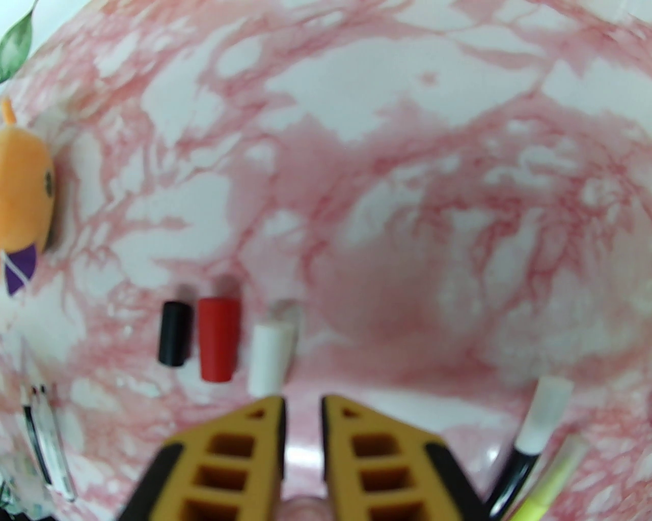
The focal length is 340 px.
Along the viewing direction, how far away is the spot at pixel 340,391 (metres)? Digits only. 0.133
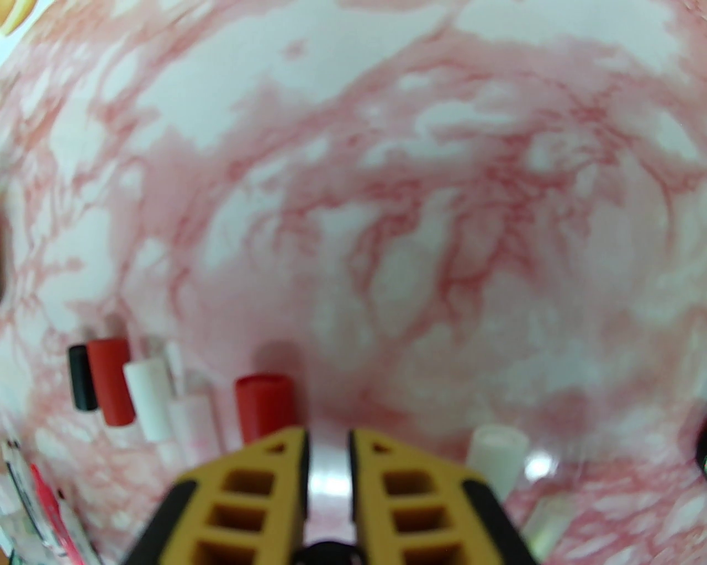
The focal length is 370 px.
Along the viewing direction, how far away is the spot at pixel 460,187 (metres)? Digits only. 0.098
